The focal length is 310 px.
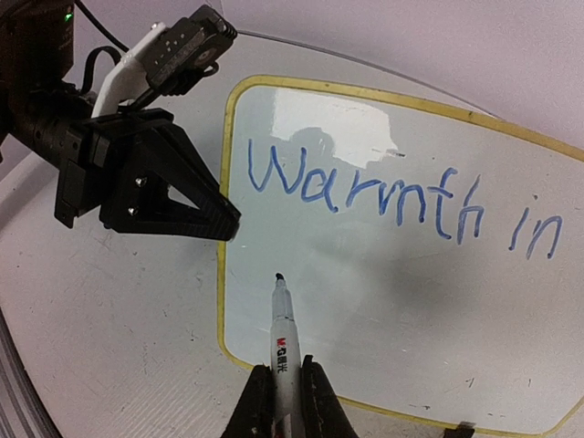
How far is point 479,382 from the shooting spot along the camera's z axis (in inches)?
6.71

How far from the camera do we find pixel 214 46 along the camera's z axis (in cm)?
15.2

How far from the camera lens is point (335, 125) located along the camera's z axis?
0.490 feet

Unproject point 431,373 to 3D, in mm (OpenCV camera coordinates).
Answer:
(99, 103, 180)

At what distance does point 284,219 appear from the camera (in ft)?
0.58

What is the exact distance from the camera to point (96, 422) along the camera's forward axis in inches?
8.88

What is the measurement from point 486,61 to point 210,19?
1.583 ft

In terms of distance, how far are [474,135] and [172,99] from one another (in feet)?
1.73

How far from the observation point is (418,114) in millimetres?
133

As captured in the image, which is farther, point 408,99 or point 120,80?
point 120,80

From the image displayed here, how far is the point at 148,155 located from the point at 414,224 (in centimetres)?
15.2

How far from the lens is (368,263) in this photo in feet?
0.56

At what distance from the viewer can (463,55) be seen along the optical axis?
0.42 m

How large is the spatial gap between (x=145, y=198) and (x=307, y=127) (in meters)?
0.11

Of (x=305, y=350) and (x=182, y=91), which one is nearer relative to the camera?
(x=182, y=91)

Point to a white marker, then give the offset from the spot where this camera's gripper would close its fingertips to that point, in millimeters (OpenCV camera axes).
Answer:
(281, 328), offset (-3, -12, 16)

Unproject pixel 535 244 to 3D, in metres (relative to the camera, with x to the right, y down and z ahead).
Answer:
(0.133, 0.012, 0.131)

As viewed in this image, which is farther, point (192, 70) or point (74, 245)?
point (74, 245)
